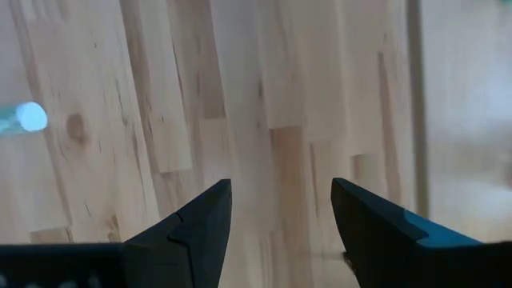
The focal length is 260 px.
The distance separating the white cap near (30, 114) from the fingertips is 263 millimeters.
